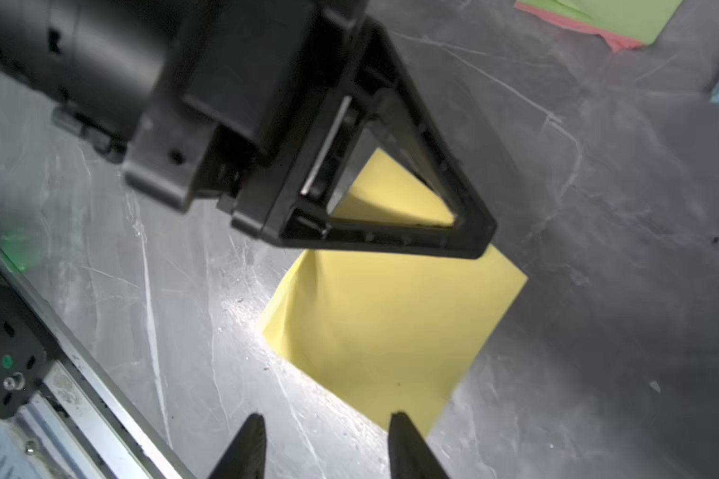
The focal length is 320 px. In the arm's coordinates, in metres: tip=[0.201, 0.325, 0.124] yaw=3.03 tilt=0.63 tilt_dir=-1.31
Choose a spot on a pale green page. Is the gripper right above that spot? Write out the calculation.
Pale green page: at (629, 4)
Going straight down, the gripper lands at: (336, 402)
Offset right in the image ≈ 0.150 m
Offset up in the image ≈ 0.189 m
Image right, in the arm's axes = (cos(yaw), sin(yaw)) = (cos(3.03), sin(3.03)) = (-0.994, 0.111)
Image up, in the arm's axes = (-sin(yaw), cos(yaw)) = (-0.111, -0.994)
Move = offset right * image right + offset up * image up = 0.150 * (-0.994, 0.111) + 0.189 * (-0.111, -0.994) = (-0.170, -0.171) m
Goal = tip + move = (0.201, 0.325) + (-0.170, -0.171) = (0.031, 0.154) m
Distance to move = sqrt((-0.170)^2 + (-0.171)^2) = 0.241 m
Lined up (within 0.02 m)? 0.241 >= 0.02, so no
